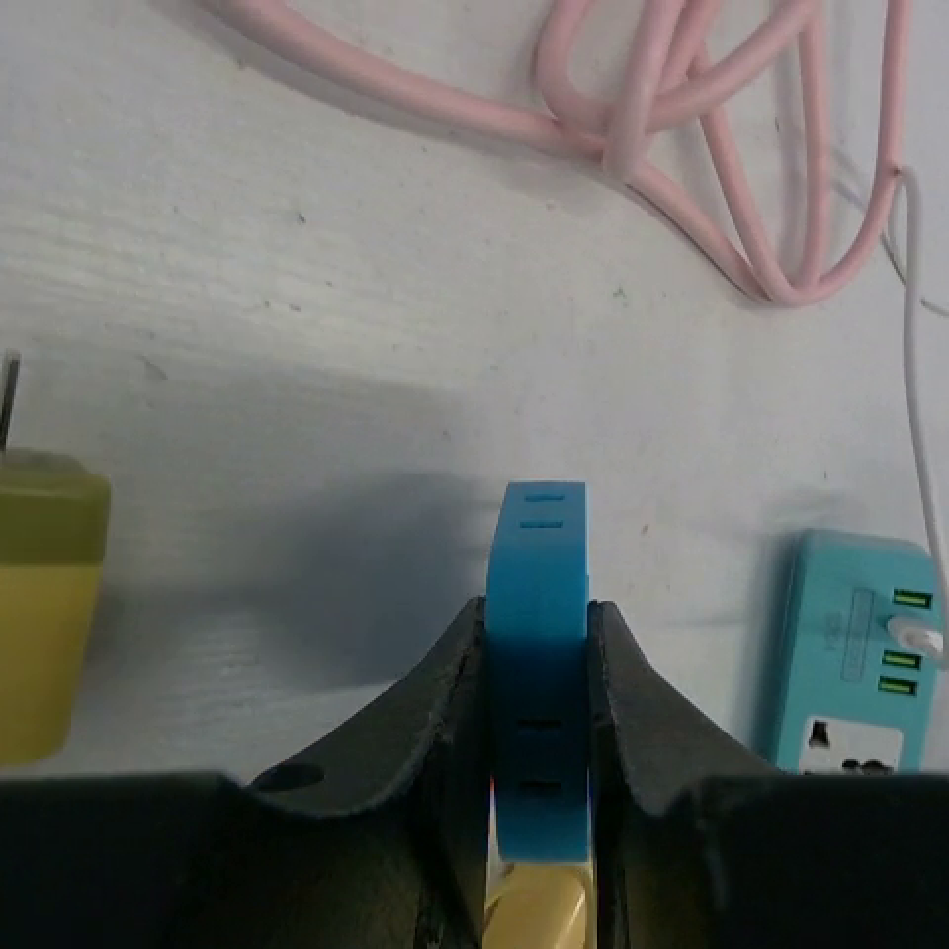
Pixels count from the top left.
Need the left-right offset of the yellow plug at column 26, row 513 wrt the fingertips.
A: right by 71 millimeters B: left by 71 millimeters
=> B
